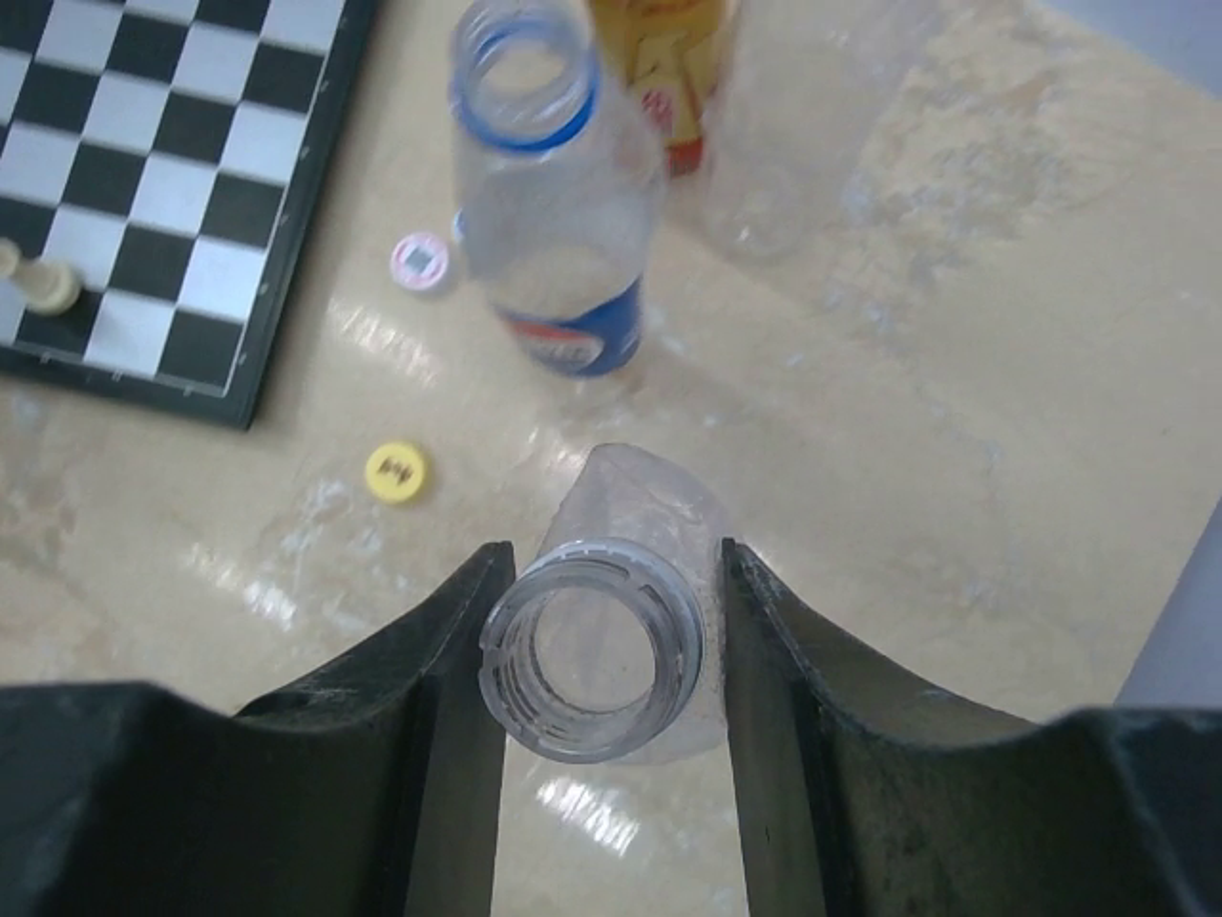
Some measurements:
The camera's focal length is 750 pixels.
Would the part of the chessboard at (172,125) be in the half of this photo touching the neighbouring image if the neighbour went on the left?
yes

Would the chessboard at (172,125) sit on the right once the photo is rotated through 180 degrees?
yes

